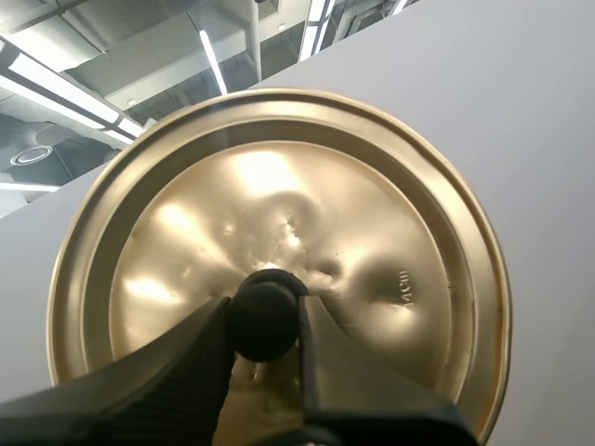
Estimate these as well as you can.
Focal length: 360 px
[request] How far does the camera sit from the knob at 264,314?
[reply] 11.9 cm
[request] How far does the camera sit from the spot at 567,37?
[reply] 40.8 cm
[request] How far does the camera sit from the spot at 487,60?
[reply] 40.4 cm
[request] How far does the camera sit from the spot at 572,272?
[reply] 39.3 cm
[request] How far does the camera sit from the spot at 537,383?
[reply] 38.3 cm
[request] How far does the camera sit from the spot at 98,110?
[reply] 160.7 cm
